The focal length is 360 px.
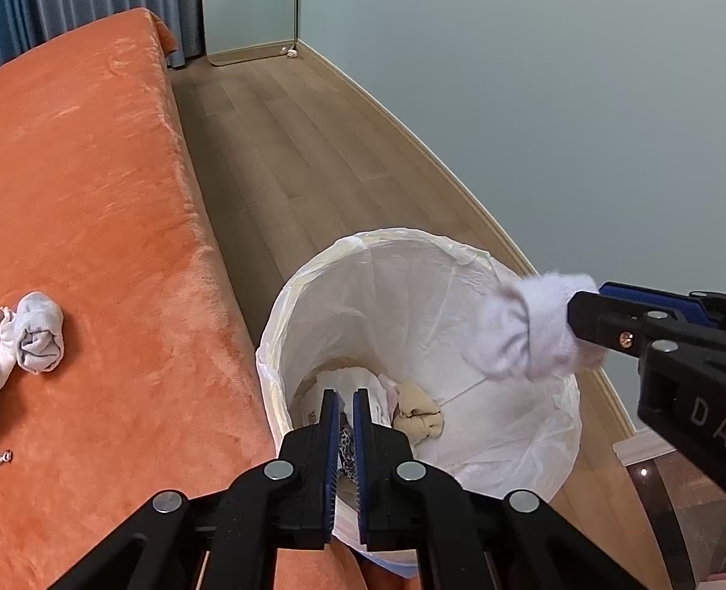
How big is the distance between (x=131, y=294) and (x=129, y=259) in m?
0.041

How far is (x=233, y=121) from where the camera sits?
47.75 inches

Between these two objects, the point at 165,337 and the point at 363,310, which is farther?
the point at 363,310

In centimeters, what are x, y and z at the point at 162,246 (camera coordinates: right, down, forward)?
(-19.1, -4.8, 30.7)

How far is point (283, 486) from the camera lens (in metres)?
0.068

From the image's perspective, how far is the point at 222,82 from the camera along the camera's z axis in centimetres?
138.2

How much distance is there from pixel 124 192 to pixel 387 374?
15.26 inches

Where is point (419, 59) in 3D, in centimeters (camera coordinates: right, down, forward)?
(19.2, -77.2, 100.1)

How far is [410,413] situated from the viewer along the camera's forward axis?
421 millimetres

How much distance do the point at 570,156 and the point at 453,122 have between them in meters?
0.413

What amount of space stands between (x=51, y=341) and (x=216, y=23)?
6.149 feet

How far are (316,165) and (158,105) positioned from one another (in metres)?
0.710

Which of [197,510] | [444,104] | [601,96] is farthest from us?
[444,104]

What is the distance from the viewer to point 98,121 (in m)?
0.395

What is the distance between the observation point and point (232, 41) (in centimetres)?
146.8

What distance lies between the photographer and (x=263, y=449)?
236mm

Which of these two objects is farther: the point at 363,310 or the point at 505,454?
the point at 363,310

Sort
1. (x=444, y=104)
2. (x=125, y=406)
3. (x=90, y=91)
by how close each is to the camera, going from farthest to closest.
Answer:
(x=444, y=104)
(x=90, y=91)
(x=125, y=406)

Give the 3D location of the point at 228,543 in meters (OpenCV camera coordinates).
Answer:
(-0.023, 0.043, 0.049)

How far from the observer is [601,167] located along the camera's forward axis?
0.652 meters

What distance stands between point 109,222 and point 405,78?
3.682 feet

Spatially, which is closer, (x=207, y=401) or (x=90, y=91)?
(x=207, y=401)

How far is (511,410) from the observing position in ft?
1.061
